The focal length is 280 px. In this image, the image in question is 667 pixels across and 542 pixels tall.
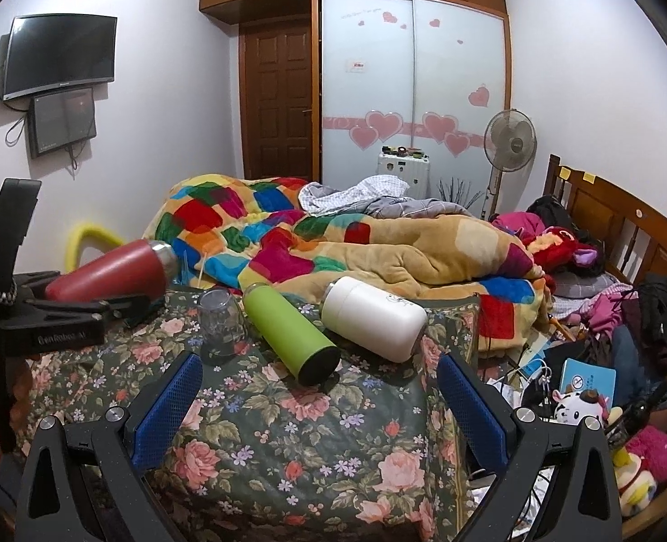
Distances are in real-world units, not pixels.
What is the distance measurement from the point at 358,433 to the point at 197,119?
2.551 meters

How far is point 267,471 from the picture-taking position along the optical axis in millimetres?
244

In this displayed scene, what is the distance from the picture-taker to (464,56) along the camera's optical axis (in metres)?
1.505

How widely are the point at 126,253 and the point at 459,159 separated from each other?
229.2cm

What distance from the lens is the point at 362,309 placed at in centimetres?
36.1

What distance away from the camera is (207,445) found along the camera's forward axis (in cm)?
26.0

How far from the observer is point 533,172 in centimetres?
146.4

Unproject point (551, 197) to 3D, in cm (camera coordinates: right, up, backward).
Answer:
(110.5, 37.1, -106.1)

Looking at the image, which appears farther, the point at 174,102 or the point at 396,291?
the point at 174,102

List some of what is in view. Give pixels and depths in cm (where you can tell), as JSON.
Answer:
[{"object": "red cup", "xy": [108, 272], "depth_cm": 16.5}, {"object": "green cup", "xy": [290, 331], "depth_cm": 34.7}, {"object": "patchwork blanket", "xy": [326, 249], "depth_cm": 81.0}, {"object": "white cup", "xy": [373, 317], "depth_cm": 35.2}, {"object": "clear glass", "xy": [219, 317]}, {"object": "floral table", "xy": [280, 430], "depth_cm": 28.8}]

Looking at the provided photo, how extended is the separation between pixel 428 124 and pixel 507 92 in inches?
31.01

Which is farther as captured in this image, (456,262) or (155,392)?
(456,262)

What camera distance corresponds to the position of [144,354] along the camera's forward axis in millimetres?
367

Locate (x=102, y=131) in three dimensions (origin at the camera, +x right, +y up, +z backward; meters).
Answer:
(-1.267, 0.797, -1.010)

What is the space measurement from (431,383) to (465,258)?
414mm

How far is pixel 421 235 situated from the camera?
29.49 inches

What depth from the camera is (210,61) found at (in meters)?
1.886

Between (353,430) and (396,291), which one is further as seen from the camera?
(396,291)
